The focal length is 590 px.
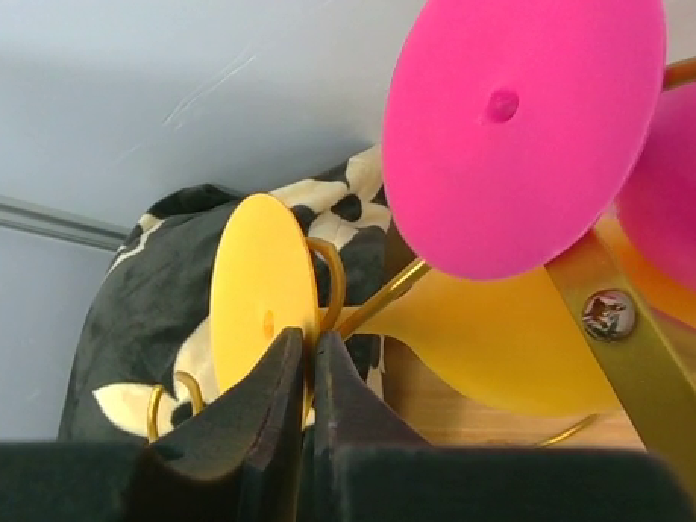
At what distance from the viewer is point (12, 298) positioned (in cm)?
72.1

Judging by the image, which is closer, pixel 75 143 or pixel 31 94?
pixel 31 94

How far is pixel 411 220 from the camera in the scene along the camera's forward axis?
136mm

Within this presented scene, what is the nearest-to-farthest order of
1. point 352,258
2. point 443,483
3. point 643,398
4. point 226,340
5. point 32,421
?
point 443,483
point 643,398
point 226,340
point 352,258
point 32,421

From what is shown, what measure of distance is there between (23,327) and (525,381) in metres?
0.719

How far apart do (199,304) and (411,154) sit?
35.1cm

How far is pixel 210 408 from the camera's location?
0.304 ft

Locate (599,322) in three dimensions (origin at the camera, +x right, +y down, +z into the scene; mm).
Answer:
(44, 11, 104)

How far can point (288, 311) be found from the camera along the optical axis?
0.518 ft

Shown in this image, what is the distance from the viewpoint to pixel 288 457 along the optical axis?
9.1cm

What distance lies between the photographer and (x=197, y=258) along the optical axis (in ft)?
1.566

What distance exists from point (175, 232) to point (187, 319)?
10.4 centimetres

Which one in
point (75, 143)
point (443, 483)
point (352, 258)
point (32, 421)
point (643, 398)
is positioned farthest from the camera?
point (32, 421)

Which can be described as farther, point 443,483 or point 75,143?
point 75,143

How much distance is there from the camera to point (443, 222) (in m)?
0.129

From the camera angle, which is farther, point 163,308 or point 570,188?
point 163,308

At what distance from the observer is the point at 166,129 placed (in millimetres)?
535

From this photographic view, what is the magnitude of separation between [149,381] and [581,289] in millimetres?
410

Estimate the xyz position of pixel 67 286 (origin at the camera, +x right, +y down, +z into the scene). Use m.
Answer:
(-0.371, 0.033, 0.769)

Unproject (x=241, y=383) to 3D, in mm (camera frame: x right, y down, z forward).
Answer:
(-19, 22, 105)

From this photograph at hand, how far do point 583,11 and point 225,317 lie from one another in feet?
0.431

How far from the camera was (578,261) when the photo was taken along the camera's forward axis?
0.108m

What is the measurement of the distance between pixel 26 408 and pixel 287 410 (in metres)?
0.742
